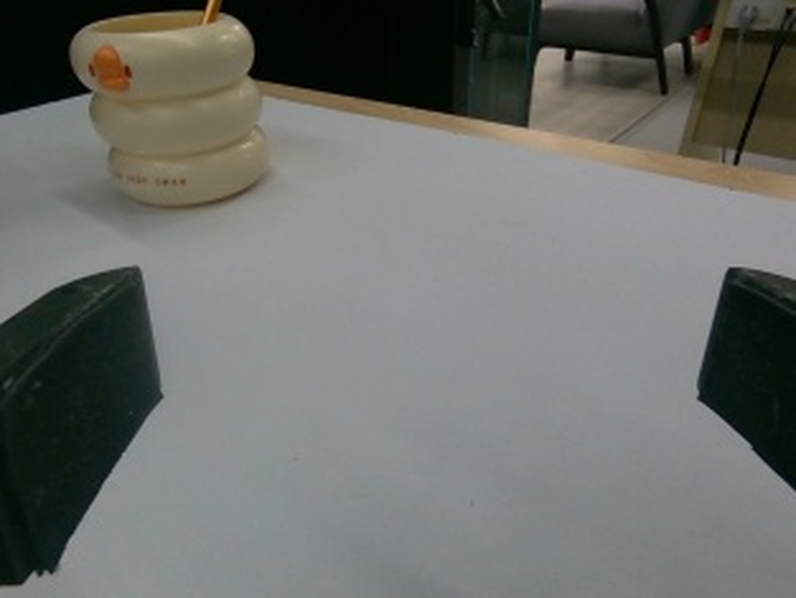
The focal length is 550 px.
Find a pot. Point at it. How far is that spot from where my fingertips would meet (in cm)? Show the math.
Where the fingertips would meet: pixel (441, 337), depth ≈ 11.2 cm
Pot: pixel (176, 108), depth ≈ 30.9 cm
Forward = object depth − fingertip depth = 30.9 − 11.2 = 19.7 cm
Right of the fingertips ≈ -13.3 cm
Down from the fingertips ≈ -11.7 cm
Distance = √(forward² + right² + down²) = √(19.7² + (-13.3)² + (-11.7)²) = 26.5 cm
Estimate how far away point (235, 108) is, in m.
0.328
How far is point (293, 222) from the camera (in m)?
0.324
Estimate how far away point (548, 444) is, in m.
0.184
